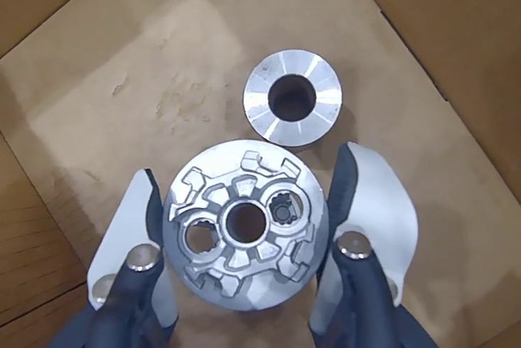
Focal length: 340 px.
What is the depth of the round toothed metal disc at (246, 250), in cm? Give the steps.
Actual size ≈ 5.4 cm
Edge pixels: (246, 140), (246, 310)
Size in pixels = 310 − 140 = 170 px
Depth = focal length × actual size ÷ size in pixels = 340 × 5.4 ÷ 170 = 10.8 cm
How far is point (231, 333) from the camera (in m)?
0.184
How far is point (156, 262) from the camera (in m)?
0.087
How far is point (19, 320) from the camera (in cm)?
14.2
